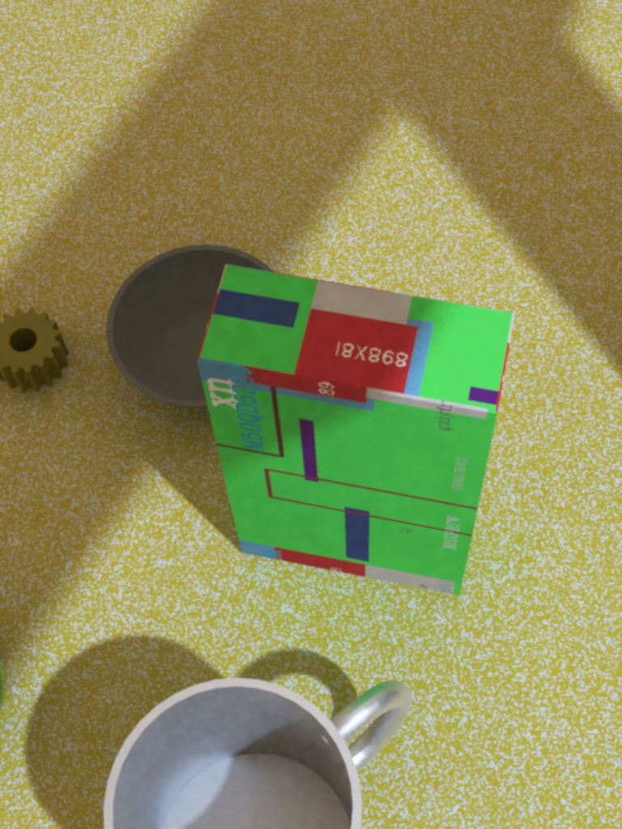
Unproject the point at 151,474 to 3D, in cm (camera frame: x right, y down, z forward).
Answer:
(-7.4, 2.8, 60.6)

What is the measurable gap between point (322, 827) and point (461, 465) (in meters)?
0.174

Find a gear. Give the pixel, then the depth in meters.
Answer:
[31,350], 0.615 meters

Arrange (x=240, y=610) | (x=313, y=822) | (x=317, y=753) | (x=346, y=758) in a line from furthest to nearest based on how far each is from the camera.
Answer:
(x=240, y=610) > (x=313, y=822) > (x=317, y=753) > (x=346, y=758)

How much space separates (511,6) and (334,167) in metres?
0.148

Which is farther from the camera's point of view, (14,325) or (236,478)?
(14,325)

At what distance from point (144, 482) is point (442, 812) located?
19.9cm

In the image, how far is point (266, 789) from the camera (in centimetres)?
53.6

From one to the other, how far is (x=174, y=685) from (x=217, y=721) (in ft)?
0.258

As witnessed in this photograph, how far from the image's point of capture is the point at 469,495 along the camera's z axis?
0.476m

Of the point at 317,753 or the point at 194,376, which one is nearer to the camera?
the point at 317,753

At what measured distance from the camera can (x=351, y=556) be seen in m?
0.559

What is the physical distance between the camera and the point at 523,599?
22.55 inches

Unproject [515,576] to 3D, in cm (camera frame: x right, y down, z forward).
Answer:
(9.1, 7.2, 57.8)

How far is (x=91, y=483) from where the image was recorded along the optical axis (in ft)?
1.986

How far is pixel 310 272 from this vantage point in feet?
2.143

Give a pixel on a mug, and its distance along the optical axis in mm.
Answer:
(249,758), 542 mm

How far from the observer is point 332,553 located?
56.1cm

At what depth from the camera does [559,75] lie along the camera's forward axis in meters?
0.704
